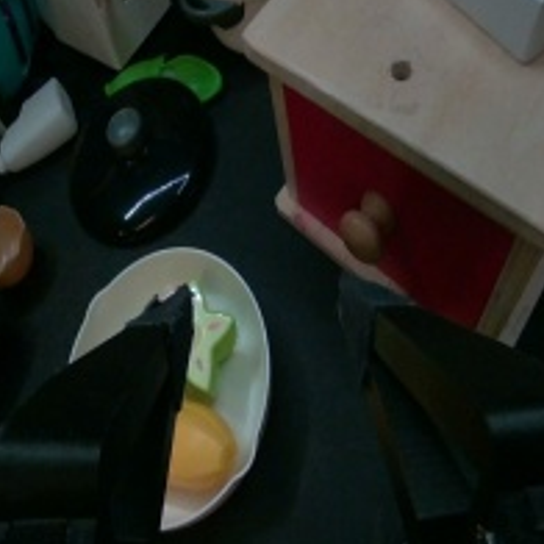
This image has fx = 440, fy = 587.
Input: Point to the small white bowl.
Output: (120, 303)
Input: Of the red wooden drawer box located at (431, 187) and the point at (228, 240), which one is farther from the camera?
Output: The point at (228, 240).
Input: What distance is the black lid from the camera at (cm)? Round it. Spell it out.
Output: Thirty-one centimetres.
